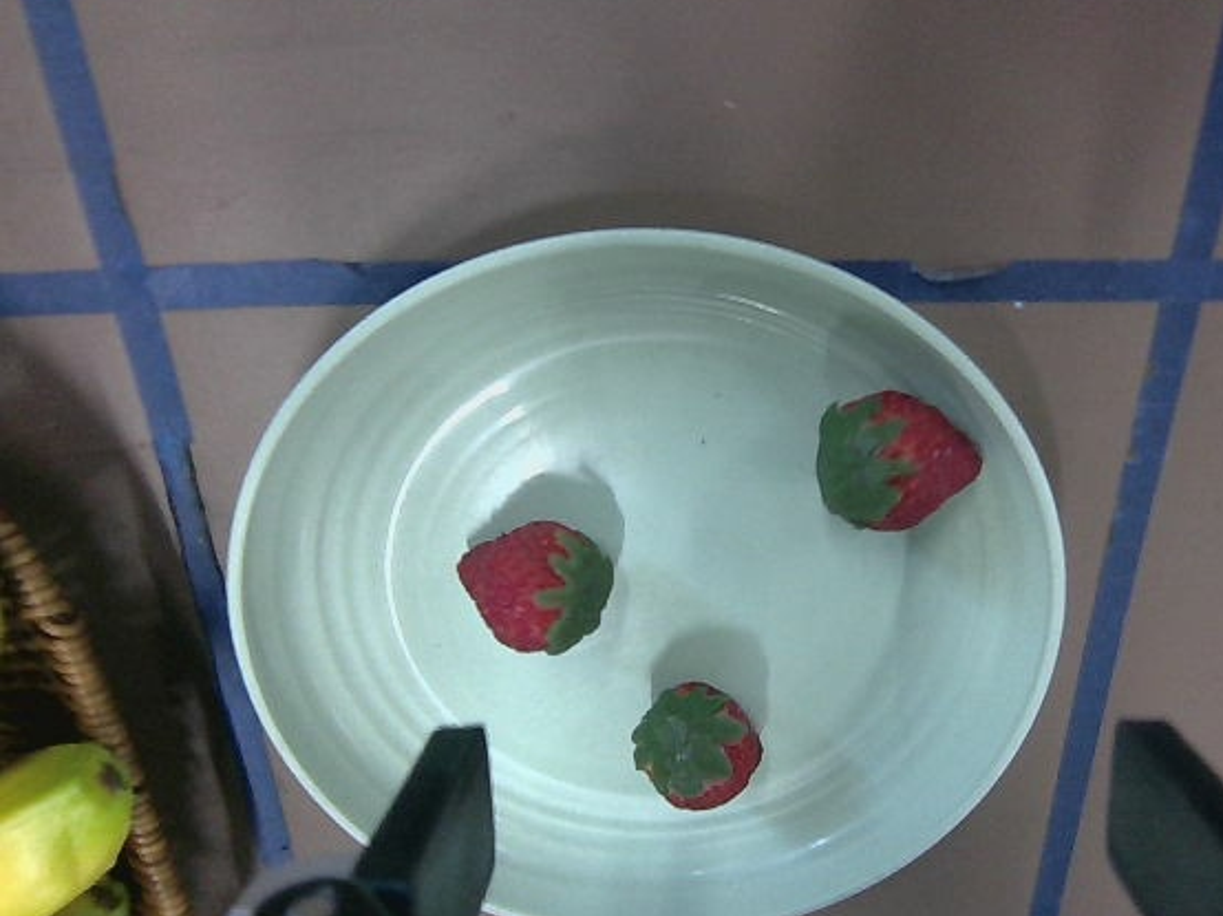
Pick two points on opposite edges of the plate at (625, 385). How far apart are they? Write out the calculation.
Actual span ≈ 18.9 cm
Edge pixels: (230, 583), (1062, 583)
Apparent span = 1062 − 230 = 832 px
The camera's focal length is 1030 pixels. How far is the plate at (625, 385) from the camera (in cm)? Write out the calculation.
Distance = focal length × actual span / apparent span = 1030 × 18.9 / 832 = 23.4 cm
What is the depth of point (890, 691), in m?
0.275
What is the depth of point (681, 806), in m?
0.261
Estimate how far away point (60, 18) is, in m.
0.201
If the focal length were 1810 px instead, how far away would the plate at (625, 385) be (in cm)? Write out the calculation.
Distance = focal length × actual span / apparent span = 1810 × 18.9 / 832 = 41.1 cm
